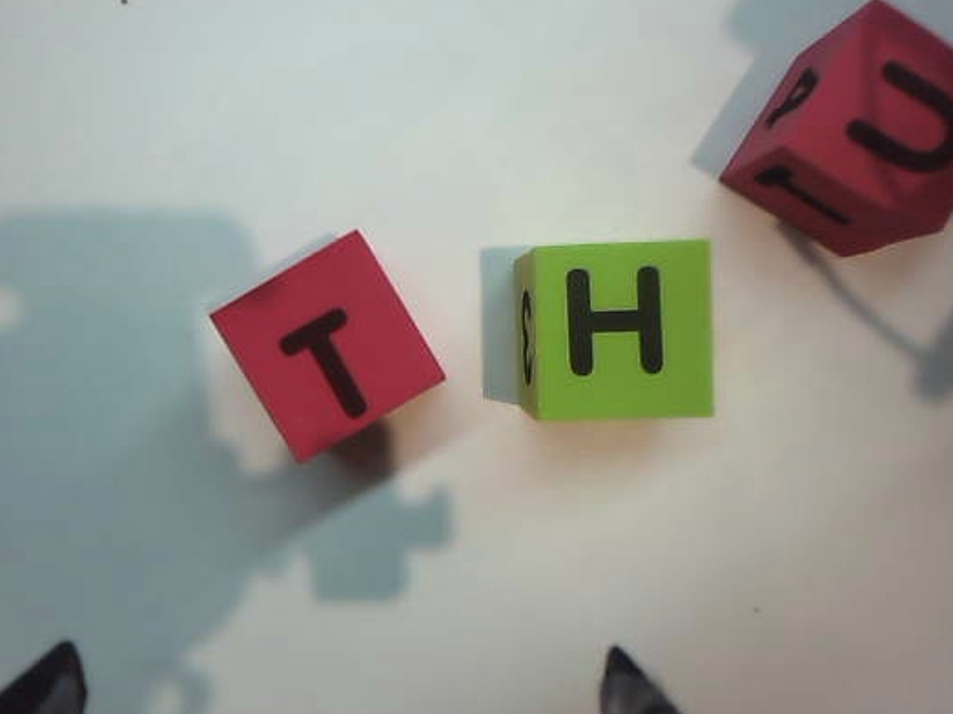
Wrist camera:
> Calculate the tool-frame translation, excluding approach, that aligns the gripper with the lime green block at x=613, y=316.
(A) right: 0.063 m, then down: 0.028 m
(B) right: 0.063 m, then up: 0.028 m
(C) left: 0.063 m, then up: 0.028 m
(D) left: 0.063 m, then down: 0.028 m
(A)
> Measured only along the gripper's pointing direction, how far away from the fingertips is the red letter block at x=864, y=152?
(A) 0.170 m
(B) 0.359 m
(A)
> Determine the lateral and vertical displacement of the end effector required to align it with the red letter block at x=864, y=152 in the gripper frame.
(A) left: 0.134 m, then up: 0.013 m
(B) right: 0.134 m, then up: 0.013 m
(B)
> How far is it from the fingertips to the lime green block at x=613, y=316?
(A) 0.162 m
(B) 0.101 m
(A)
